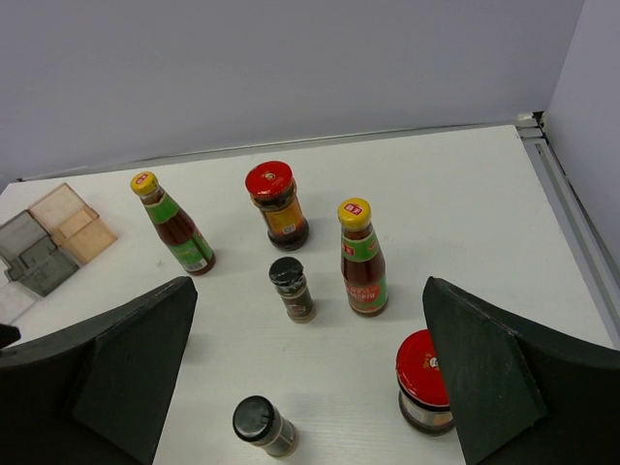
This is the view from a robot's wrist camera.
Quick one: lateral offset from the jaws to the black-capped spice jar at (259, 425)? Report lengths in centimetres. Roughly 4.3 centimetres left for the black-capped spice jar at (259, 425).
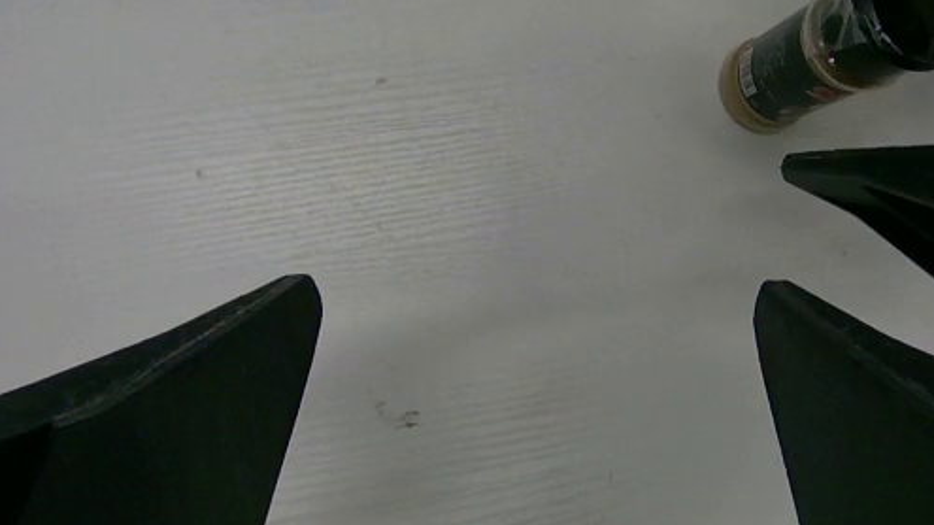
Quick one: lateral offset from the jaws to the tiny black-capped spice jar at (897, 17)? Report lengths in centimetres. Roughly 10.2 centimetres right for the tiny black-capped spice jar at (897, 17).
